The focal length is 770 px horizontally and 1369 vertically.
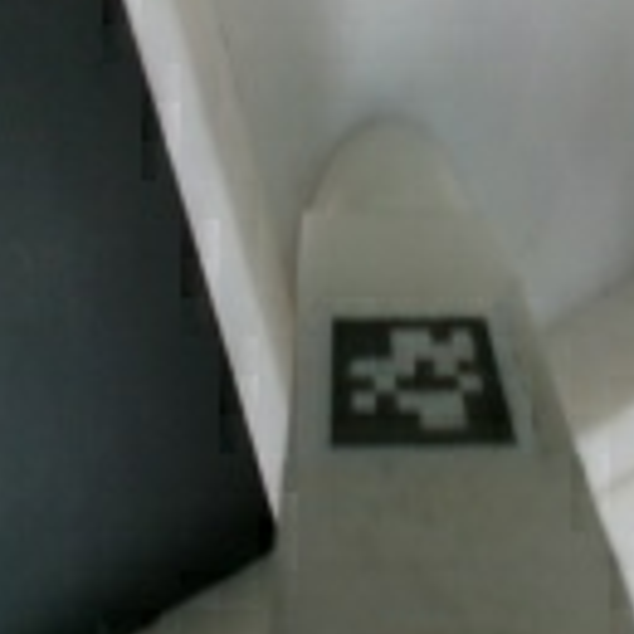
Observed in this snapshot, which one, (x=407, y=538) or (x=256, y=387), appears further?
(x=256, y=387)

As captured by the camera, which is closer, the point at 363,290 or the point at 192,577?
the point at 363,290

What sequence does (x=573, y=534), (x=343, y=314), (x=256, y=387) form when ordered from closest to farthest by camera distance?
(x=573, y=534), (x=343, y=314), (x=256, y=387)

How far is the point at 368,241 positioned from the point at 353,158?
2.5 centimetres

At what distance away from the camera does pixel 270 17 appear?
0.444ft

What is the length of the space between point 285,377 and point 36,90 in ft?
0.185

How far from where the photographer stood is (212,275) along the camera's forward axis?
0.118 m

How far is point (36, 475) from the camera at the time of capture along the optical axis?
160 millimetres

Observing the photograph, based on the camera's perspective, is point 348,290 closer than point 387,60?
Yes

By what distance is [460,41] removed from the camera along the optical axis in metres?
0.135

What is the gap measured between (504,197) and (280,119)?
42mm

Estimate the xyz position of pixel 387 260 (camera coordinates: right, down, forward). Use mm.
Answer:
(10, -4, 106)

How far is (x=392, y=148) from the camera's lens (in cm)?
13.2

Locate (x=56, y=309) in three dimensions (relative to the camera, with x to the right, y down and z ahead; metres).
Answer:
(-0.050, -0.001, 0.152)

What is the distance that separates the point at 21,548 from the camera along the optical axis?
0.164 metres

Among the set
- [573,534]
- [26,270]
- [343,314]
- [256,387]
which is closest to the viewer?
[573,534]

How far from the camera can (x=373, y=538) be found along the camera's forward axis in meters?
0.070

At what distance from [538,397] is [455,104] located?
6.0 centimetres

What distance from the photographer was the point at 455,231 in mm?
113

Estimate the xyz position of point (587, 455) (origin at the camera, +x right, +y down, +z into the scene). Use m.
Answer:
(0.045, 0.013, 0.124)

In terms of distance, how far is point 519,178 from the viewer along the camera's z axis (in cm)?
14.0
